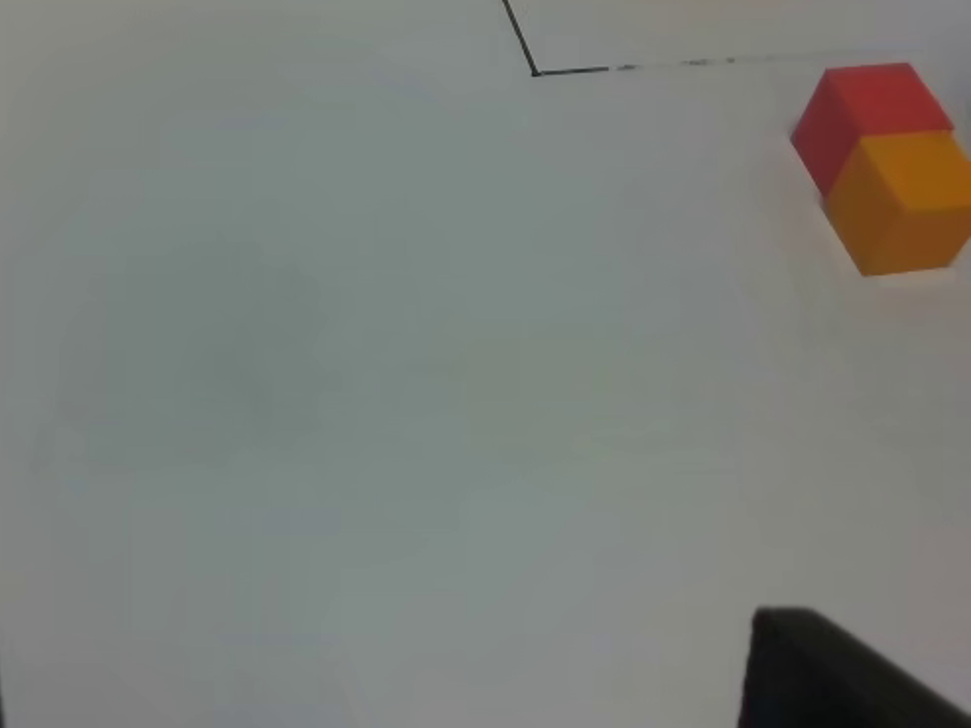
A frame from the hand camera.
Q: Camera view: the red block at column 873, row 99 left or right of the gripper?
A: right
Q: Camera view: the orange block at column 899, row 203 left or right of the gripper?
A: right
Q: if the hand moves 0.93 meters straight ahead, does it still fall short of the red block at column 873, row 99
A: no
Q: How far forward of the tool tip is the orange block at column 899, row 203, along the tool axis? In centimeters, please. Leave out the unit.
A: 33.5
